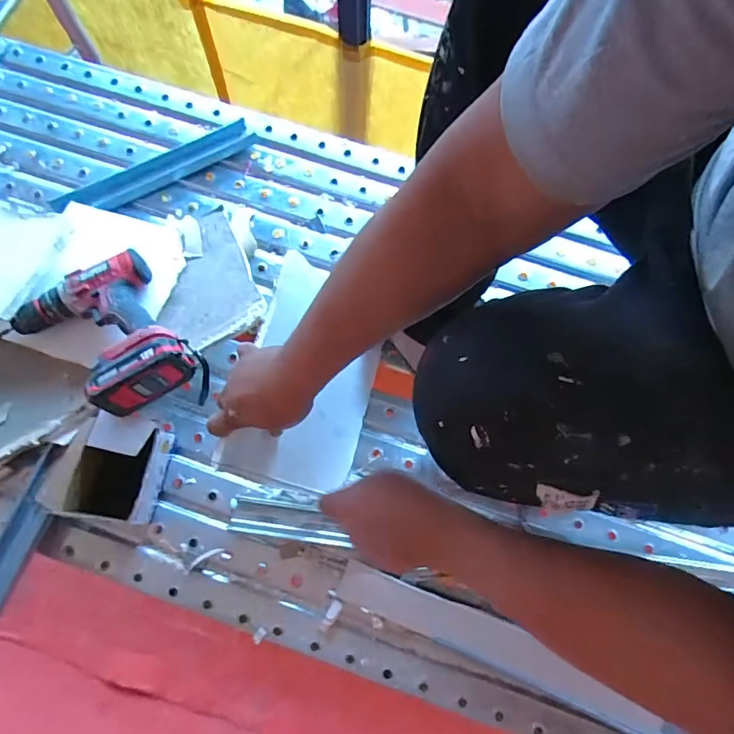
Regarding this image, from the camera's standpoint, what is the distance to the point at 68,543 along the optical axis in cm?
62.5

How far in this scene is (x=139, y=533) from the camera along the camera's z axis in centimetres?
64.1

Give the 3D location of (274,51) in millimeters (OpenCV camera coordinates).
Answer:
(-274, -937, 1370)

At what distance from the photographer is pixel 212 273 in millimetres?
696

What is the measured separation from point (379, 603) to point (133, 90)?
980 mm

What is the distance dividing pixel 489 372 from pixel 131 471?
0.552 metres

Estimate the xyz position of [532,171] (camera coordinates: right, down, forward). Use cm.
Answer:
(8.5, -10.0, 23.5)

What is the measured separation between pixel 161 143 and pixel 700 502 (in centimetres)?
93.6

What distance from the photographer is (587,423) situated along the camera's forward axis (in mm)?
267

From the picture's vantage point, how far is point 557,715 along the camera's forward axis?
59.3cm

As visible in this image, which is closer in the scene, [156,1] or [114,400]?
[114,400]

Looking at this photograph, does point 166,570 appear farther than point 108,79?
No

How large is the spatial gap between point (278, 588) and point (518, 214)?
0.573 metres

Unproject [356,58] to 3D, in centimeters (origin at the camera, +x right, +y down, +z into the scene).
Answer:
(-2.7, -87.4, 130.6)

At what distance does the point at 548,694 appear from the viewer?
60.1 cm

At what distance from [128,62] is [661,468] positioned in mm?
2047

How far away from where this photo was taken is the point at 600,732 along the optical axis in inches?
23.08

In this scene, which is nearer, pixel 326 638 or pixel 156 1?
pixel 326 638

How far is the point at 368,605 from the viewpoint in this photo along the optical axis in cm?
60.2

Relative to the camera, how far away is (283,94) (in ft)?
4.950

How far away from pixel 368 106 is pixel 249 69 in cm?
40.6

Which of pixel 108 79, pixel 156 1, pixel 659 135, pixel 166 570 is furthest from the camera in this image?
pixel 156 1

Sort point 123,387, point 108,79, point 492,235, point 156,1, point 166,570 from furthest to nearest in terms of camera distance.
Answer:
point 156,1 > point 108,79 > point 166,570 > point 123,387 > point 492,235
